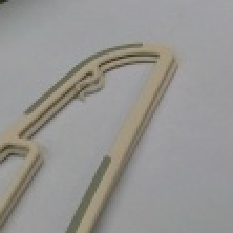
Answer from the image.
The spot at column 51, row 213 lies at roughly 278 mm from the camera.
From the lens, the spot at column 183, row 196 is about 275 mm away.
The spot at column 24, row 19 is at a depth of 460 mm.
